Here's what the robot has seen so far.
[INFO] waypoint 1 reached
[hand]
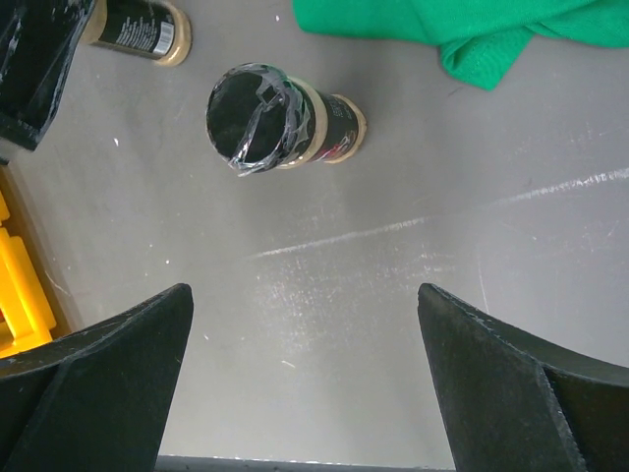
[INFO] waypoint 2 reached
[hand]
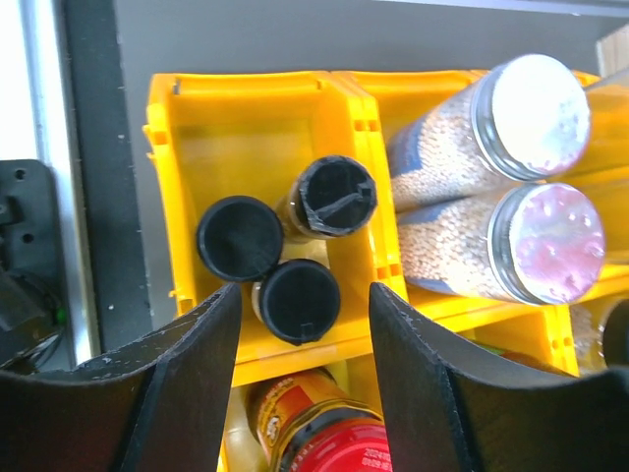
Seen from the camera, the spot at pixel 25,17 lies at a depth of 0.251 m.
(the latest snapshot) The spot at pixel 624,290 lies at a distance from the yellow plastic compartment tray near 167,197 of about 0.324 m.
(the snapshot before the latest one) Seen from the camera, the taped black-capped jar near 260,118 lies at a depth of 0.144 m.
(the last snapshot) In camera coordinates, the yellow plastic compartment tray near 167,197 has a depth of 0.198 m.
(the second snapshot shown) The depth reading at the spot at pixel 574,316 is 0.278 m.
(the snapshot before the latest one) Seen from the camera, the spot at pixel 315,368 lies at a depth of 0.294 m.
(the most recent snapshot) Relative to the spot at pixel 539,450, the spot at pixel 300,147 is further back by 0.255 m.
